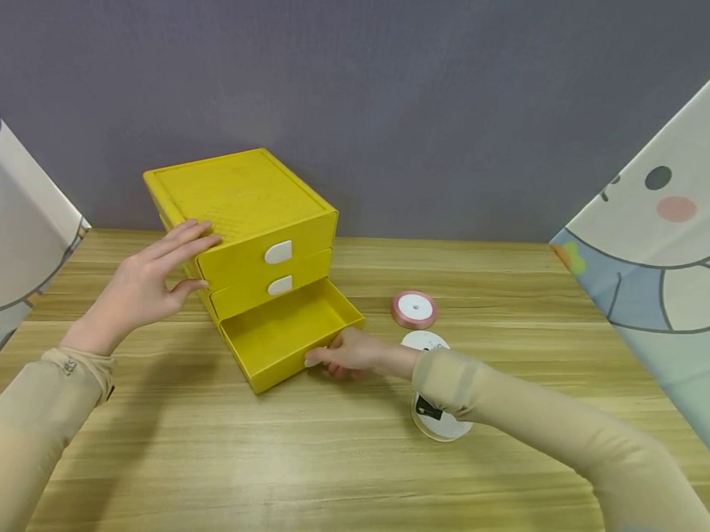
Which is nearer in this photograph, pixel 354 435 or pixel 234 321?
pixel 354 435

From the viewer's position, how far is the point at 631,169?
61.8cm

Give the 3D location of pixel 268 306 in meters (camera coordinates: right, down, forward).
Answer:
(-0.147, 0.077, 0.555)

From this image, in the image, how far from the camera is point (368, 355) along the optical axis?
1.290ft

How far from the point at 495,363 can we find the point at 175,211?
0.531 meters

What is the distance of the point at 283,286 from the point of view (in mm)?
468

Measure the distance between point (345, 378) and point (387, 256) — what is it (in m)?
0.297

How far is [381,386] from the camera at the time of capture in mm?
481

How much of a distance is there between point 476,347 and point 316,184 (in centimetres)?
40.9

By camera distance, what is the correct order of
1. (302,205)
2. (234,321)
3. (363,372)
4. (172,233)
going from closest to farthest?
1. (172,233)
2. (302,205)
3. (363,372)
4. (234,321)

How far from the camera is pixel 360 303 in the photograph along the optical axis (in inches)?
22.92

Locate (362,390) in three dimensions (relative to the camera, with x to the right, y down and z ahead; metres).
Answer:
(0.010, 0.197, 0.477)

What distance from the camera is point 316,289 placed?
585 millimetres

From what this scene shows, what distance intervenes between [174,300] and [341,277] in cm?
32.3

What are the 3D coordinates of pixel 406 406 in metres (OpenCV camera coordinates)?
(0.071, 0.219, 0.473)

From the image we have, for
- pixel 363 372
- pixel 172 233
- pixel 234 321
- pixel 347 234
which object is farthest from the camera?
pixel 347 234

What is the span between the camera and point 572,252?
0.739 metres

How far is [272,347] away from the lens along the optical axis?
0.515 meters

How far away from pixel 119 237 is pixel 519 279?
31.90 inches

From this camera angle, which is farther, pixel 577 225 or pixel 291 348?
pixel 577 225

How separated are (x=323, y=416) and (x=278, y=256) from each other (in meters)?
0.247

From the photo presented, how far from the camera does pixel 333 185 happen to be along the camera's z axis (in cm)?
58.9

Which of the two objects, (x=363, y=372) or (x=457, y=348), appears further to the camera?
(x=457, y=348)
